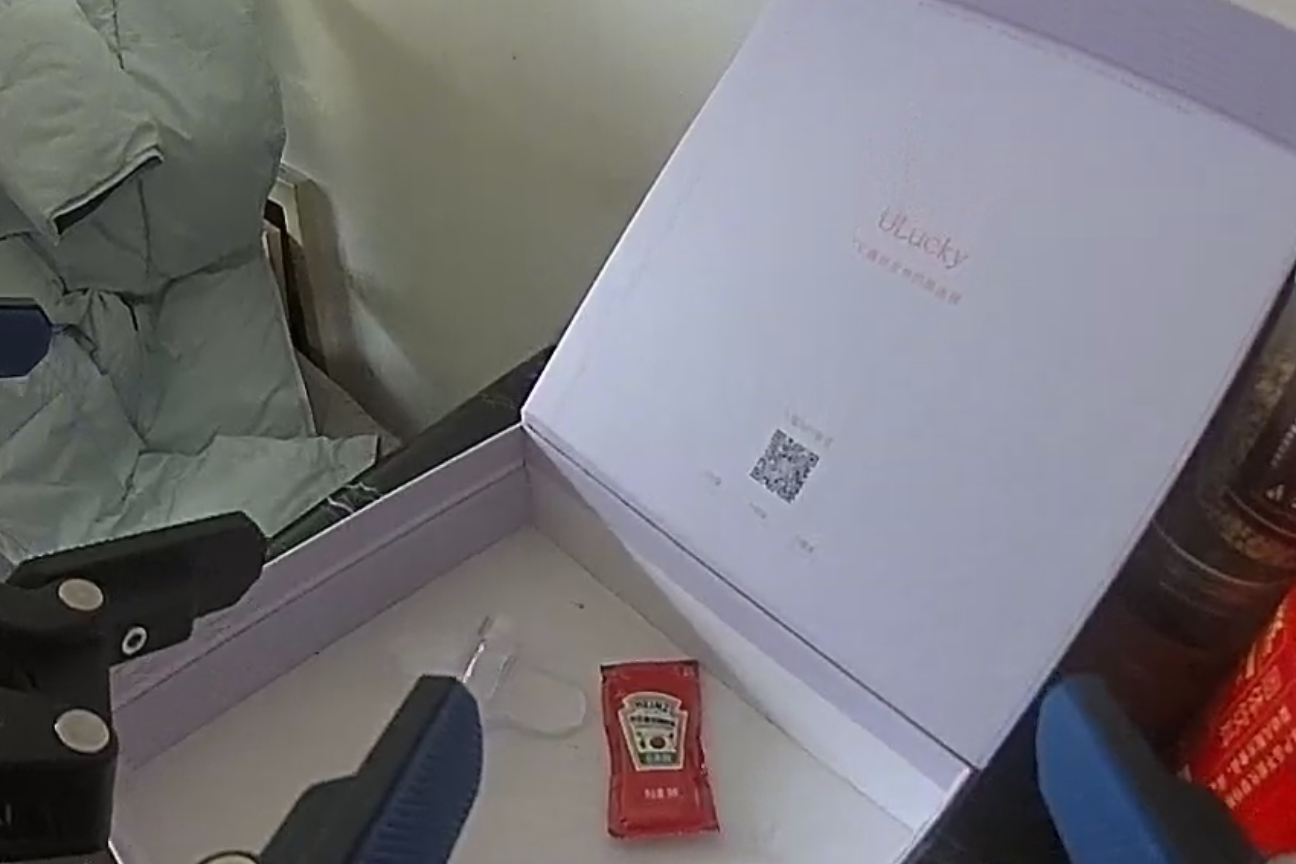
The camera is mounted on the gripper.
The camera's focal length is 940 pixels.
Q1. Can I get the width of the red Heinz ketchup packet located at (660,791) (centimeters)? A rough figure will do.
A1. 3 cm

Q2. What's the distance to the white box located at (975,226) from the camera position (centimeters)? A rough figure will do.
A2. 30 cm

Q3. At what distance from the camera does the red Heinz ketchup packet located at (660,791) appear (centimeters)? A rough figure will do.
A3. 31 cm

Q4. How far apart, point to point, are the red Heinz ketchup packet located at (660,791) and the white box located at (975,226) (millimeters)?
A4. 223 mm

